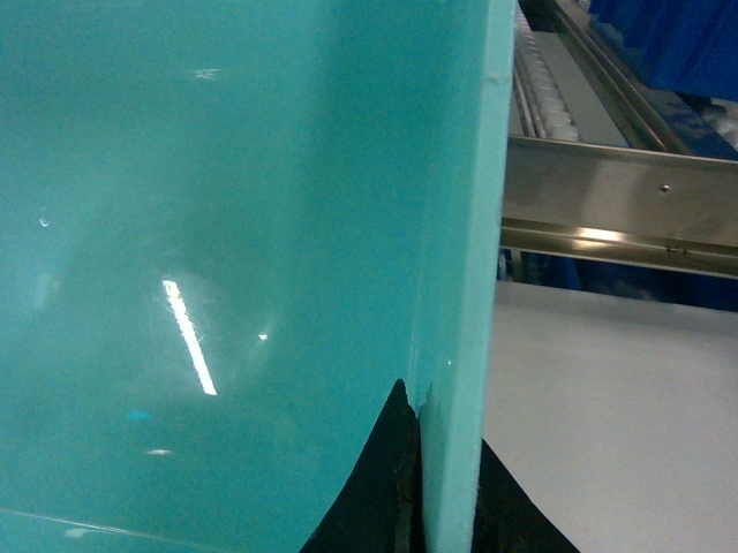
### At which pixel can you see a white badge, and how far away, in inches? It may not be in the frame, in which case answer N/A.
N/A

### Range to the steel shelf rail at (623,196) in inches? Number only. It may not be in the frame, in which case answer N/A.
14.9

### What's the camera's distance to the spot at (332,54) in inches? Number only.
6.2

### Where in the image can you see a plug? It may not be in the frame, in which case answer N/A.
N/A

